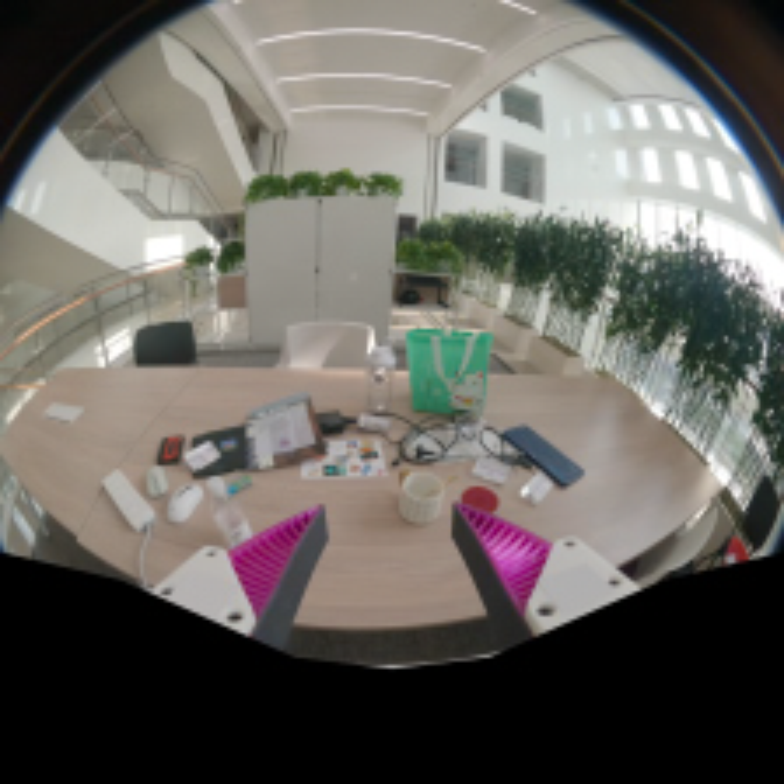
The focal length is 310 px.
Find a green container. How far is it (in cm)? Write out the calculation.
Location: (446, 372)
Edges: (411, 371), (484, 371)
Span in the image = 484 - 411 = 73 px
Actual span: about 22.6 cm
Distance from the camera = focal length * actual span / span in the image = 310 * 22.6 / 73 = 96.0 cm
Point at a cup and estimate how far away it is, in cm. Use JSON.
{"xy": [421, 484], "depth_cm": 62.5}
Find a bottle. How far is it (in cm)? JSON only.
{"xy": [225, 512], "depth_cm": 43.6}
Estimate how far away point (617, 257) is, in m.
2.103
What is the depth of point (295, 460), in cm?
71.5
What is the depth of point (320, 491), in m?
0.651
